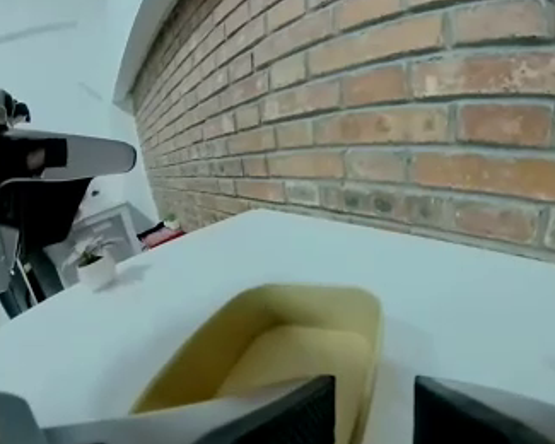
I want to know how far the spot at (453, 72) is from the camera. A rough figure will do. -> 23 centimeters
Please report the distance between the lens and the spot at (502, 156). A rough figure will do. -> 21 centimeters
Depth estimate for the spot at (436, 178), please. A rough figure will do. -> 28 centimeters
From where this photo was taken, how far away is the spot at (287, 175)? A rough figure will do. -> 54 centimeters
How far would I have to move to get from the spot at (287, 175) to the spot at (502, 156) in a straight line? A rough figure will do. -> 40 centimeters
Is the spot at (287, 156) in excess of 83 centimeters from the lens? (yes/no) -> no
